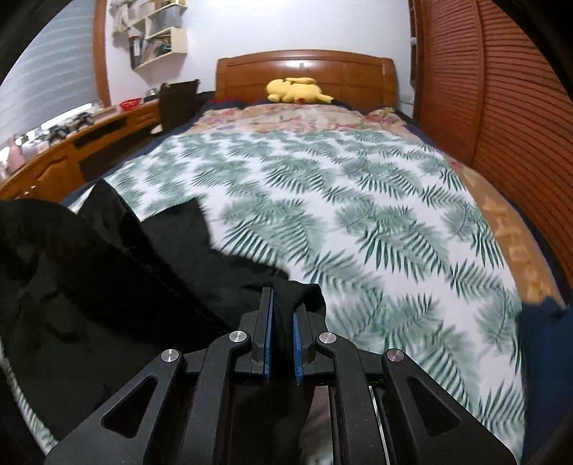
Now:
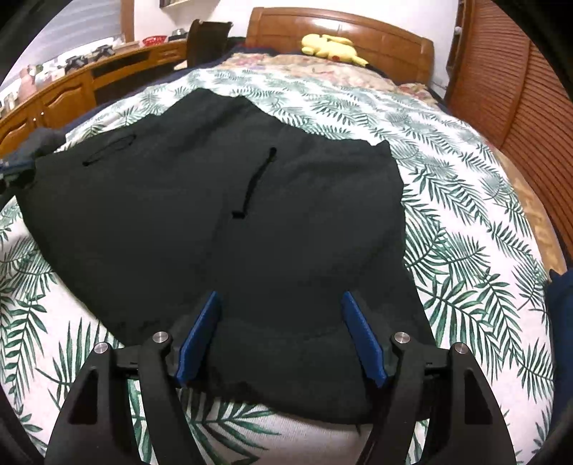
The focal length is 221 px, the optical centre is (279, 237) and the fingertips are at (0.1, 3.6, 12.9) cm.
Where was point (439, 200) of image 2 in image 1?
[387, 263]
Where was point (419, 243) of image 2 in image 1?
[353, 322]
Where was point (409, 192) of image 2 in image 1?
[351, 266]
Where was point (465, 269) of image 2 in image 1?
[408, 336]
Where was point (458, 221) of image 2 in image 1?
[409, 281]
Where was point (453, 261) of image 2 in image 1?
[393, 333]
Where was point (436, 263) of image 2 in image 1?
[370, 343]
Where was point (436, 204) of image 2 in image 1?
[383, 269]
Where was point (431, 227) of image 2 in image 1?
[370, 301]
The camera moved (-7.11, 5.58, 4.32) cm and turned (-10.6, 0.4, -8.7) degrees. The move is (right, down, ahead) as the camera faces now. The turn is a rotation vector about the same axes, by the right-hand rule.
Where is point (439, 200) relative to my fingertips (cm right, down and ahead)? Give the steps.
Same point in image 1: (387, 263)
Lens distortion: too large to triangulate
Depth ≈ 23.4 cm
Right of the camera ≈ 21.2 cm
Down from the camera ≈ -4.8 cm
Offset = (right, down, depth) − fingertips = (21.2, -4.8, 23.4) − (0.1, 3.6, 12.9) = (21.1, -8.4, 10.5) cm
If I closed now, would that point be between the fingertips? no
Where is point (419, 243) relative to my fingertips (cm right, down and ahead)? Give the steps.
Same point in image 1: (353, 322)
Lens distortion: too large to triangulate
Depth ≈ 18.4 cm
Right of the camera ≈ 13.7 cm
Down from the camera ≈ 0.6 cm
Offset = (right, down, depth) − fingertips = (13.7, 0.6, 18.4) − (0.1, 3.6, 12.9) = (13.6, -3.0, 5.5) cm
If I closed now, would that point be between the fingertips? no
